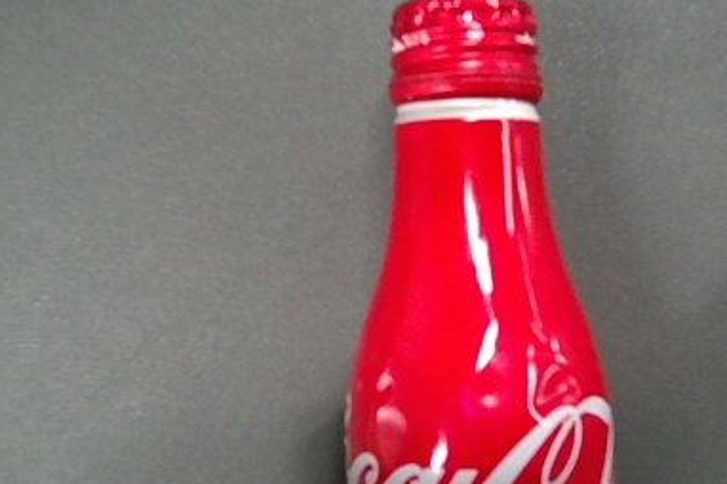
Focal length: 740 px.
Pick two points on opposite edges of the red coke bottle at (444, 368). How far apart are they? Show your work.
Actual span: about 4.5 cm
Opposite edges: (354, 368), (600, 368)
Span in the image = 600 - 354 = 246 px
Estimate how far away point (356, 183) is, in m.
0.167
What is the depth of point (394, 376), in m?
0.129
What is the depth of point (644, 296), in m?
0.168
